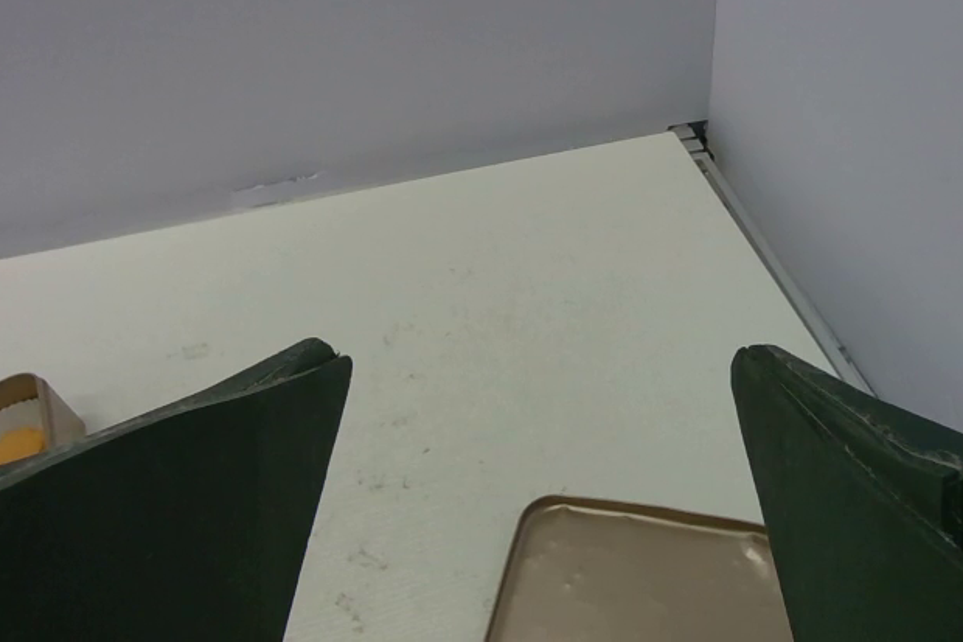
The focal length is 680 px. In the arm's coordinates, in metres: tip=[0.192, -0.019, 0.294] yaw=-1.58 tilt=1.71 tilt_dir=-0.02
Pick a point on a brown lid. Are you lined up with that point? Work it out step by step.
Brown lid: at (626, 572)
Where the gripper would land, going straight down: below the image
Gap right in the image ~ 0.021 m
Gap up in the image ~ 0.080 m
Image right, in the arm's axes = (cos(yaw), sin(yaw)) = (cos(-1.58), sin(-1.58)) = (-0.009, -1.000)
Image up, in the arm's axes = (-sin(yaw), cos(yaw)) = (1.000, -0.009)
Move = gap right * image right + gap up * image up = 0.021 * (-0.009, -1.000) + 0.080 * (1.000, -0.009) = (0.080, -0.022) m
Target = tip + move = (0.192, -0.019) + (0.080, -0.022) = (0.272, -0.041) m
Distance to move = sqrt(0.080**2 + (-0.022)**2) = 0.083 m
Lined up (within 0.02 m)? 0.083 >= 0.02, so no
